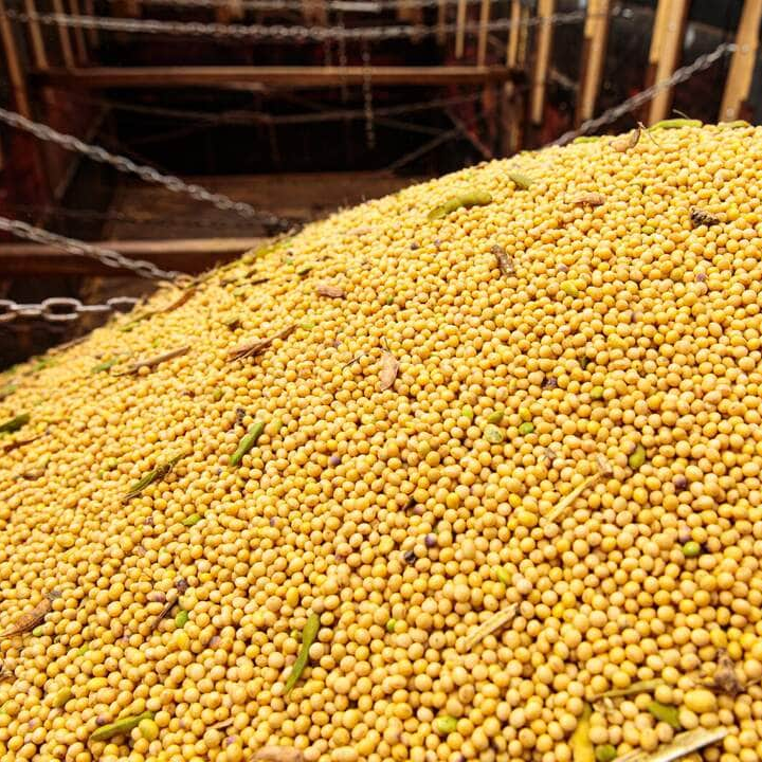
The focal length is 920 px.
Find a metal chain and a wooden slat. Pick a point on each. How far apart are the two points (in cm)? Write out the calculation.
Metal chain: at (649, 93), depth ≈ 246.2 cm
Wooden slat: at (265, 75), depth ≈ 374.8 cm
Offset across the image ≈ 135.3 cm
Depth offset = 374.8 − 246.2 = 128.6 cm
Distance = √(offset across the image² + depth offset²) = √(135.3² + 128.6²) = 186.7 cm
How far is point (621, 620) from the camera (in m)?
1.030
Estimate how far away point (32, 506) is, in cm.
136.0
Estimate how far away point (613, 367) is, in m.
1.185
